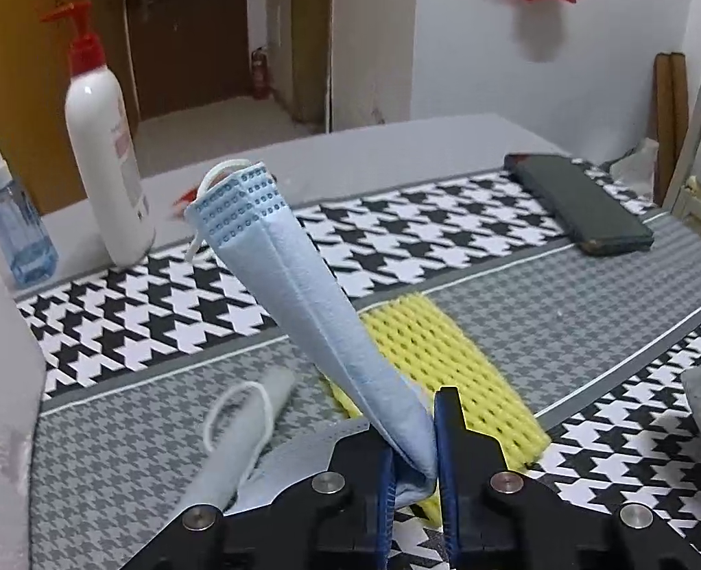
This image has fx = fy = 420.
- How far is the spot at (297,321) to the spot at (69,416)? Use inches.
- 7.7 inches
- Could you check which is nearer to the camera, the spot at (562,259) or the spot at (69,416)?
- The spot at (69,416)
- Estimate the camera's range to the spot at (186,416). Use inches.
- 7.7 inches
